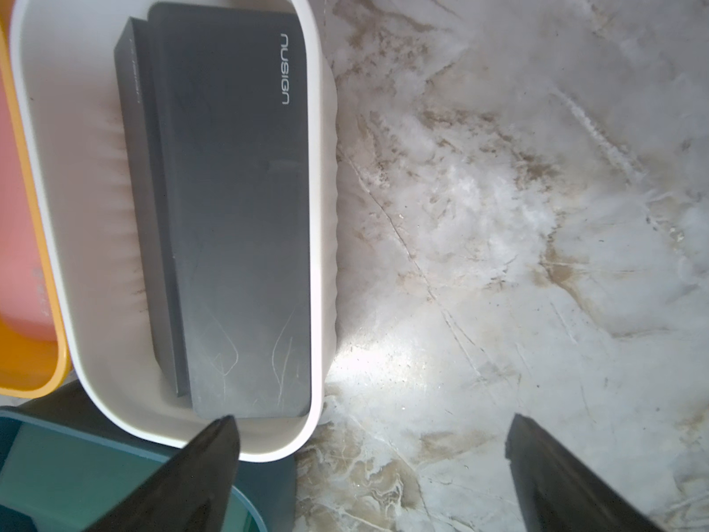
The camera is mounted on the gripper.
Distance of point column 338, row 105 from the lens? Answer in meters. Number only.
0.189

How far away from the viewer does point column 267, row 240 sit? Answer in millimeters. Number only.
156

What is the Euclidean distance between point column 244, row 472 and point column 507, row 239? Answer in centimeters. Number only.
21.8

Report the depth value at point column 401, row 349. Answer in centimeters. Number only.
21.5

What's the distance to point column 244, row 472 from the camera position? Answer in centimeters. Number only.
19.8

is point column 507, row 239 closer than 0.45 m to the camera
Yes

